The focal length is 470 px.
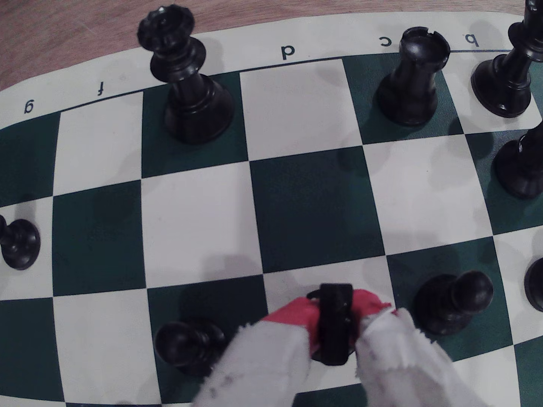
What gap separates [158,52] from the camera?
4.37 inches

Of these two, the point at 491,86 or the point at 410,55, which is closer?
the point at 410,55

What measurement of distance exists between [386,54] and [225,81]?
60mm

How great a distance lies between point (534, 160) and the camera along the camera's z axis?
123 mm

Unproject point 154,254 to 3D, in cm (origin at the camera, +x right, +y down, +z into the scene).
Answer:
(-3.7, 1.6, 14.2)

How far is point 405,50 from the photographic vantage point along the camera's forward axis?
0.12 m

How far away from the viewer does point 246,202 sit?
145 millimetres

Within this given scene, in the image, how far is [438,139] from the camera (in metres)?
0.15

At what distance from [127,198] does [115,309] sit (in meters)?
0.04

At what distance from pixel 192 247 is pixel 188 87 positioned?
0.160 feet

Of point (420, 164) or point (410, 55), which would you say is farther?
point (420, 164)

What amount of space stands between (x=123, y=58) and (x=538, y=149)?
6.09 inches

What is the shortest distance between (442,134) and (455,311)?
62 millimetres

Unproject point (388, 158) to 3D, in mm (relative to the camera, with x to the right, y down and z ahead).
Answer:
(37, -15, 147)

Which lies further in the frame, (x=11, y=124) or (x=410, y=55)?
(x=11, y=124)

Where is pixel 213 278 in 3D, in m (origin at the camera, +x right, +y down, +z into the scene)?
(-0.018, 0.023, 0.138)

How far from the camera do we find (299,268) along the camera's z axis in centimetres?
13.7

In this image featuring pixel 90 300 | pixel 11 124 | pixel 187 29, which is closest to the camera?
pixel 187 29

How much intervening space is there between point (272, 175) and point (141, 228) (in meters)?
0.05

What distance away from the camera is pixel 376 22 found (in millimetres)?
166

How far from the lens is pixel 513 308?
0.13m

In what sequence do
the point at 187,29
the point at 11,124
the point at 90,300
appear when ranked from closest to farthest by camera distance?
the point at 187,29 → the point at 90,300 → the point at 11,124

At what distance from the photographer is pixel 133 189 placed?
149mm
